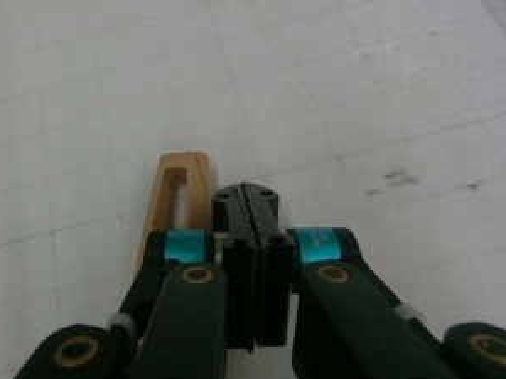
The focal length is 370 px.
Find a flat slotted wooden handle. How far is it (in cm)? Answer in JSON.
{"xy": [172, 196], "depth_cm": 10.7}
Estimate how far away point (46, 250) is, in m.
0.12
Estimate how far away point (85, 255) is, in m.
0.12
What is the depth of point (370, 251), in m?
0.11
